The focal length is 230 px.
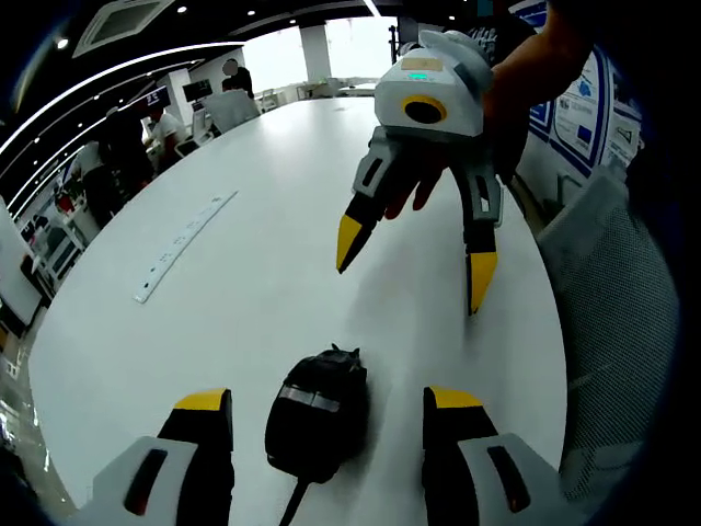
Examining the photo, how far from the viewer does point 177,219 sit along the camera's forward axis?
1.335 feet

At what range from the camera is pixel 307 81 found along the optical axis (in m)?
3.64

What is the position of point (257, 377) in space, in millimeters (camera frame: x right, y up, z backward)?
(-77, -94, -197)

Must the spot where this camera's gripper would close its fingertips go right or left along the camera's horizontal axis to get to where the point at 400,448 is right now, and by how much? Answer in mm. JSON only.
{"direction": "right", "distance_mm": 47}

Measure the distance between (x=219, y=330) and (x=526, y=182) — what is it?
9.809 ft

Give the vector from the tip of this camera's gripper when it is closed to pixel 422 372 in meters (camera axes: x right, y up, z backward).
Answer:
(0.072, -0.026, -0.073)

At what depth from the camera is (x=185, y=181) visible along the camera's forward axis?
1.834 ft

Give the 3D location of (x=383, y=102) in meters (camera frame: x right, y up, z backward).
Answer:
(0.029, 0.112, -0.116)

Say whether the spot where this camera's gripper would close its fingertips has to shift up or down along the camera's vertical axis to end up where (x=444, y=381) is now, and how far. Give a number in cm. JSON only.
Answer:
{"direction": "down", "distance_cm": 3.5}

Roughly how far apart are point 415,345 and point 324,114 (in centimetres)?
108.6

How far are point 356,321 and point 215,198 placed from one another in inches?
16.28

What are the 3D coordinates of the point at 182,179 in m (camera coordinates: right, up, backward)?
(-0.509, 0.322, -0.584)

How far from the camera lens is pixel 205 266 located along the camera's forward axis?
0.986ft

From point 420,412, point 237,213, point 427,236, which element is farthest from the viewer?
point 237,213

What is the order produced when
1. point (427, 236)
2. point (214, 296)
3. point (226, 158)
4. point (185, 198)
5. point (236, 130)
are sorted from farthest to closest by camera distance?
1. point (236, 130)
2. point (226, 158)
3. point (185, 198)
4. point (427, 236)
5. point (214, 296)

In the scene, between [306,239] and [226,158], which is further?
[226,158]

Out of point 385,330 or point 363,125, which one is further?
point 363,125

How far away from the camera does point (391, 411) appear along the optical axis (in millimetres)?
170

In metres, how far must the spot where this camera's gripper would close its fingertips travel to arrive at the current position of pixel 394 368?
0.09

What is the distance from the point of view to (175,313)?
0.25m

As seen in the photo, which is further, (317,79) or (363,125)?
(317,79)

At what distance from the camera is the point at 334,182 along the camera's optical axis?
414 mm

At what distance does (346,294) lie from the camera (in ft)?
0.82

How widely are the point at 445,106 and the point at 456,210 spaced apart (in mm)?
269

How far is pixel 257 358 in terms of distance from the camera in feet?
0.69

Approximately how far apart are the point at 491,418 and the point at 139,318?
452 millimetres

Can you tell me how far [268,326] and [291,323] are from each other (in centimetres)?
2.5
